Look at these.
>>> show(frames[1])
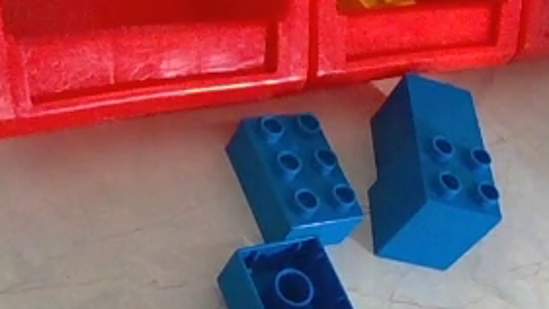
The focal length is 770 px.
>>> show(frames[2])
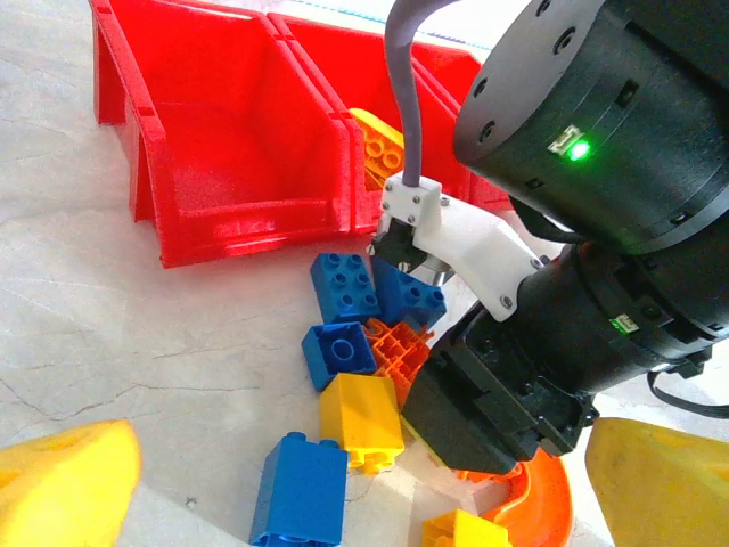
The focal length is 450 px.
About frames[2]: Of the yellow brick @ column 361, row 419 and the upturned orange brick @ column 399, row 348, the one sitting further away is the upturned orange brick.
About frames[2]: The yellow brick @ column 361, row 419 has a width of 4cm.
